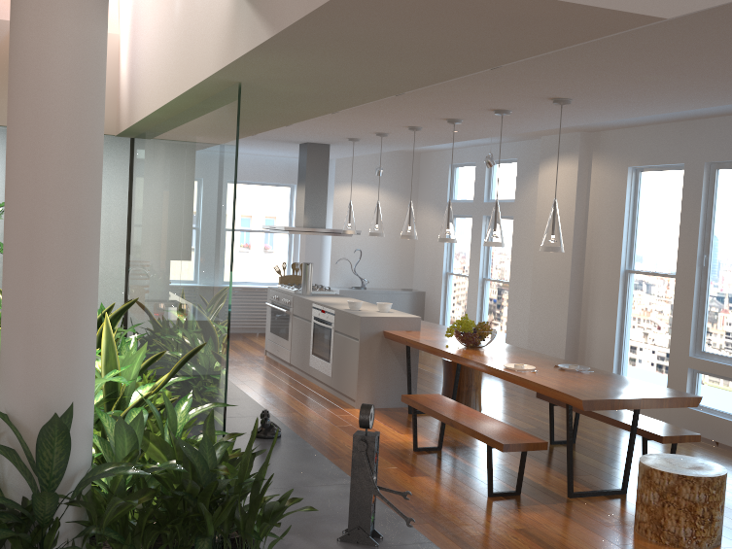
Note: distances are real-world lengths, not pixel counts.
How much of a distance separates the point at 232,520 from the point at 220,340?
108cm

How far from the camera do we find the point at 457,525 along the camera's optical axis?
15.9 feet

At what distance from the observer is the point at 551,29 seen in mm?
2608

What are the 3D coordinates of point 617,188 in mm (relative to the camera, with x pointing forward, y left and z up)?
(8518, -2458, 846)

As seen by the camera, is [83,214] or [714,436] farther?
[714,436]

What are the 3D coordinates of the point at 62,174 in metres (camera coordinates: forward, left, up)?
(2.90, 1.03, 0.34)

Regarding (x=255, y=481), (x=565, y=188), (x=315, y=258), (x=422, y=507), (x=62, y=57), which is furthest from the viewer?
(x=315, y=258)

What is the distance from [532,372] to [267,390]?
3190 mm

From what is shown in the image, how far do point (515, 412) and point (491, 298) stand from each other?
299cm

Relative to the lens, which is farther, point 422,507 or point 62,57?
point 422,507

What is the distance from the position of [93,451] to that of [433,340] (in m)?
3.96

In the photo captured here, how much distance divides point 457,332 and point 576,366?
111 cm

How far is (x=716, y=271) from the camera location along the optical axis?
743 cm

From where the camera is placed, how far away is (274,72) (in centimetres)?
360

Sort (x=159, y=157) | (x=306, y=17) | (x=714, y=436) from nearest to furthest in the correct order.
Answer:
(x=306, y=17) < (x=159, y=157) < (x=714, y=436)

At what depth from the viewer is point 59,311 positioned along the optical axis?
2.93 meters

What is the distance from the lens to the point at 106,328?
4.11m

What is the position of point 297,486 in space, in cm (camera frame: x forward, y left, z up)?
(416, 33, -103)

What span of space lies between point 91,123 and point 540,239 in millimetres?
7124

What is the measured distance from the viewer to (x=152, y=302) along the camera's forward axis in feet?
19.7

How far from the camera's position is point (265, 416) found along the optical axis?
16.4 feet

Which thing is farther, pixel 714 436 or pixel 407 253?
pixel 407 253

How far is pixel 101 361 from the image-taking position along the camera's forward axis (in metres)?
4.05
